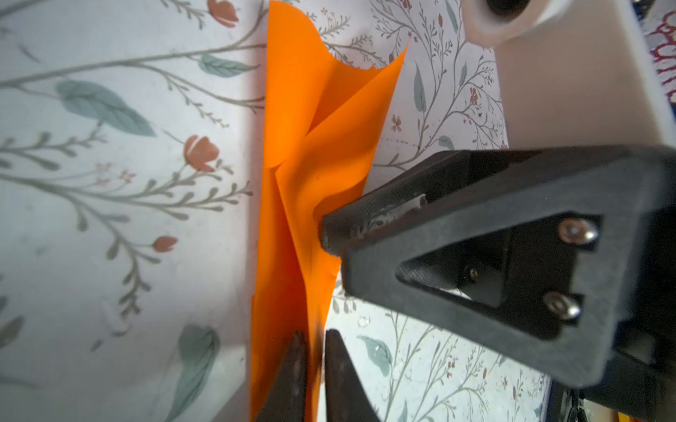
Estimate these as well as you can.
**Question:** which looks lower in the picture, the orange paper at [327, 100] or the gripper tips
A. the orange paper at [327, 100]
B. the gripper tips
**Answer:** B. the gripper tips

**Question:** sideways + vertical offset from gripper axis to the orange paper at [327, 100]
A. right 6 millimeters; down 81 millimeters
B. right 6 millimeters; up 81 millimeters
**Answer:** B. right 6 millimeters; up 81 millimeters

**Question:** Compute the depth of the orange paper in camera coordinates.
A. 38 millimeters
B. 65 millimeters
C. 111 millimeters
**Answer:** C. 111 millimeters

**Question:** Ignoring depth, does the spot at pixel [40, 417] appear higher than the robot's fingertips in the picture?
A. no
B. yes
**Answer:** A. no

